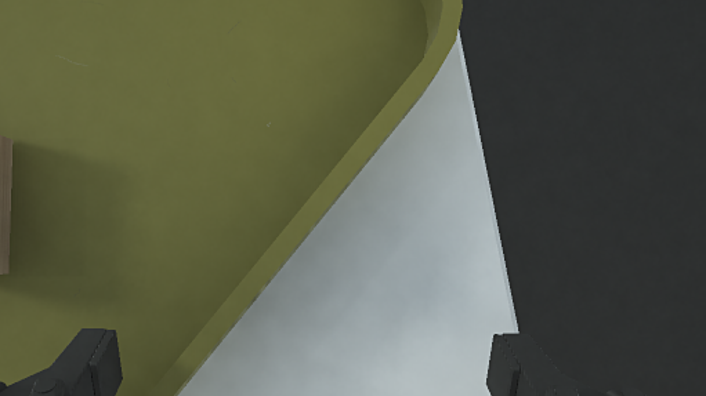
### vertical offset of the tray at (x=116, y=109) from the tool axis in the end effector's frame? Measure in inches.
Estimate: 2.3 in up.

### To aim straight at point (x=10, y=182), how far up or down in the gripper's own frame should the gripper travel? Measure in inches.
About 1.5 in up.

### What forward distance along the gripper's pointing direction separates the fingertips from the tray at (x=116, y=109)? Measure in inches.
2.0 in along the approach axis.

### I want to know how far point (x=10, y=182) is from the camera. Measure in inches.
Its depth is about 7.2 in.

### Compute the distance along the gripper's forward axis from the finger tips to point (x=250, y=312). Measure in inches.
0.9 in or so.

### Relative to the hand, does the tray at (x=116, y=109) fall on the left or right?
The answer is left.

